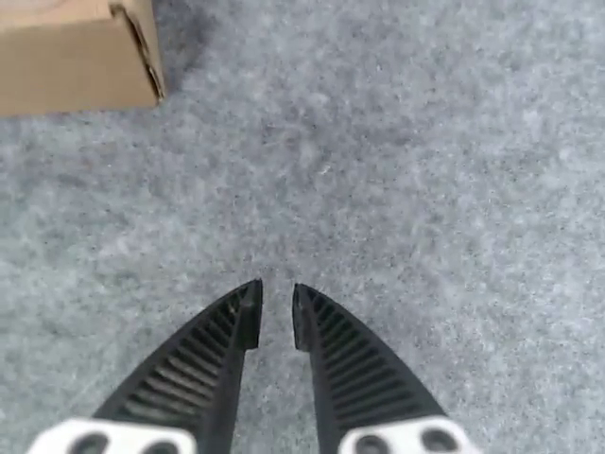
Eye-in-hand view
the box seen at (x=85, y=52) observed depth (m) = 0.106
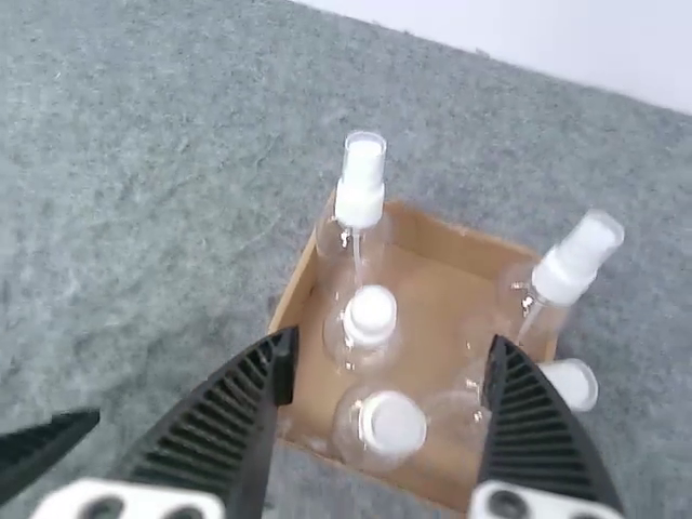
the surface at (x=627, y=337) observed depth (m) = 0.382
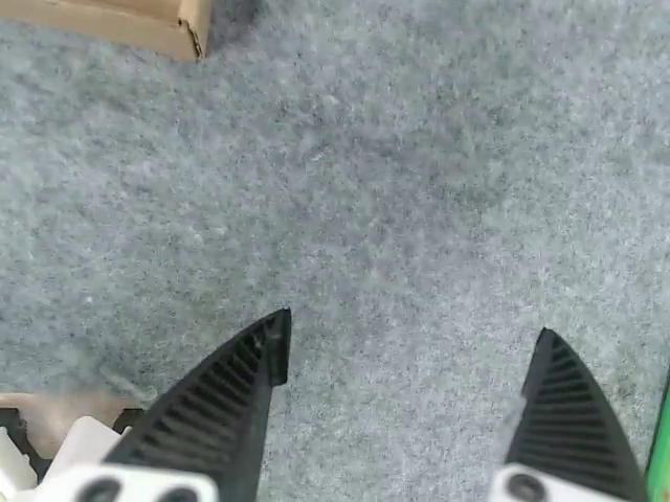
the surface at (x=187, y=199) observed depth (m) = 0.198
